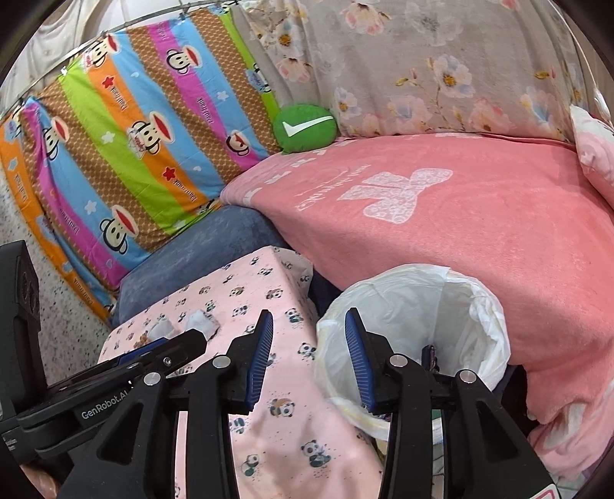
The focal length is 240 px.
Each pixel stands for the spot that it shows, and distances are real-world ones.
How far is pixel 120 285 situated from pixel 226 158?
84.5cm

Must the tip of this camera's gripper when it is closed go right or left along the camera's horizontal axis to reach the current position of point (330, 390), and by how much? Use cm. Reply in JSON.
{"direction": "right", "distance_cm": 2.5}

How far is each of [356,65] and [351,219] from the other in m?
0.830

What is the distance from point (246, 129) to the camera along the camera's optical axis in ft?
3.659

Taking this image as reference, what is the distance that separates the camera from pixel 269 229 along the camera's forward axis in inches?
36.39

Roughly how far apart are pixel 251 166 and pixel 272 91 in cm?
48.4

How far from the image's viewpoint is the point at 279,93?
114.3 centimetres

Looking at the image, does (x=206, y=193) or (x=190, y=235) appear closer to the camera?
(x=190, y=235)

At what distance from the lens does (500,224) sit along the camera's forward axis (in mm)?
309

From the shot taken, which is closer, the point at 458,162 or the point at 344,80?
the point at 458,162

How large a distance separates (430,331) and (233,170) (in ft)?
3.773

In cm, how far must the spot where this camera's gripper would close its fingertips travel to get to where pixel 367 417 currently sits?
16.4

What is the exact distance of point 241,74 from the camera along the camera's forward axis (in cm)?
96.6

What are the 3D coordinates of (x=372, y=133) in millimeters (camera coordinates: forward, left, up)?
(1059, -326, 636)

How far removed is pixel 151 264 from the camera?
902mm

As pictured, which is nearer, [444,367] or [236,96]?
[444,367]

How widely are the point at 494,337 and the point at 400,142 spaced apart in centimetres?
82.4

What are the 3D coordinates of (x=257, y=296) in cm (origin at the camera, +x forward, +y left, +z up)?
(46.4, 10.1, -7.6)

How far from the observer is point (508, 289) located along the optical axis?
240 millimetres

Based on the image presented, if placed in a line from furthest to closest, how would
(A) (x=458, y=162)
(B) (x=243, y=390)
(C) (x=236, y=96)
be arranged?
(C) (x=236, y=96)
(A) (x=458, y=162)
(B) (x=243, y=390)

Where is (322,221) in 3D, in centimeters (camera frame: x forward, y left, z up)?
(54.7, -3.3, 8.5)

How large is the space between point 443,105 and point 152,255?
1437 mm

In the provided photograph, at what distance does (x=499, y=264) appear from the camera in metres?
0.260

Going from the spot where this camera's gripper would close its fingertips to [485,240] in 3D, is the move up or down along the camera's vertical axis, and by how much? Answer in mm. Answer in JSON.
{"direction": "up", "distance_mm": 66}

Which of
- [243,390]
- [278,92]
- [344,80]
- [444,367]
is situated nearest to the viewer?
[243,390]

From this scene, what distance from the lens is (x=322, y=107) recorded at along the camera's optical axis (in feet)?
3.812

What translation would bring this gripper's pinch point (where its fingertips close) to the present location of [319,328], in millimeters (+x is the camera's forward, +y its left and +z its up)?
(197, -14, -62)
